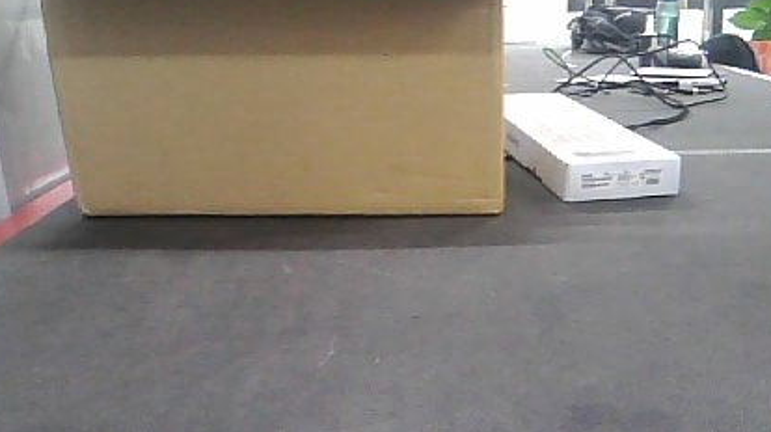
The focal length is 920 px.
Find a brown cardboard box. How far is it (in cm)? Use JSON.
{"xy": [220, 90], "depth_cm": 92.0}
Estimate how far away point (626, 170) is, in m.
1.046
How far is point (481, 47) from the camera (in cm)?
91.5
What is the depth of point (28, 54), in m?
1.109
